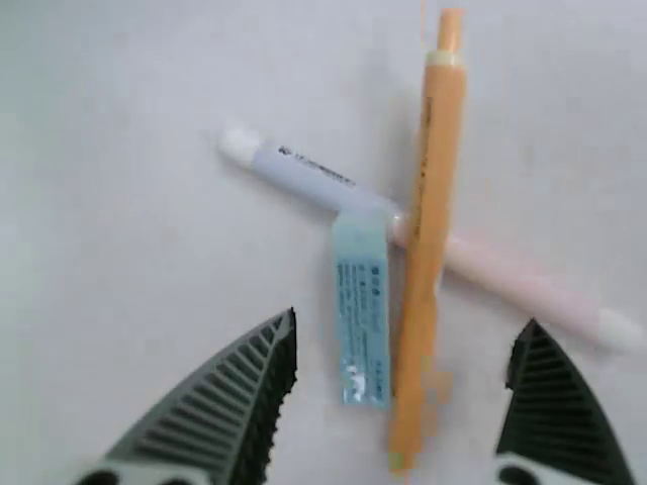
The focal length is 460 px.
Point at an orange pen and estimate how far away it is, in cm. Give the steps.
Location: (443, 90)
Edges: (409, 238), (445, 242)
Size in pixels = sqrt((445 - 409)^2 + (242 - 238)^2) = 36 px
Physical size: about 1.2 cm
Distance = focal length * physical size / size in pixels = 460 * 1.2 / 36 = 15.3 cm
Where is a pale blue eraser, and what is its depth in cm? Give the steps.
Location: (360, 245)
Edges: (358, 213), (366, 403)
Size in pixels = sqrt((366 - 358)^2 + (403 - 213)^2) = 190 px
Physical size: about 6.7 cm
Distance = focal length * physical size / size in pixels = 460 * 6.7 / 190 = 16.2 cm
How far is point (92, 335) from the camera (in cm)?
18.8
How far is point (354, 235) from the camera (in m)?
0.15
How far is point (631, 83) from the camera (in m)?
0.15
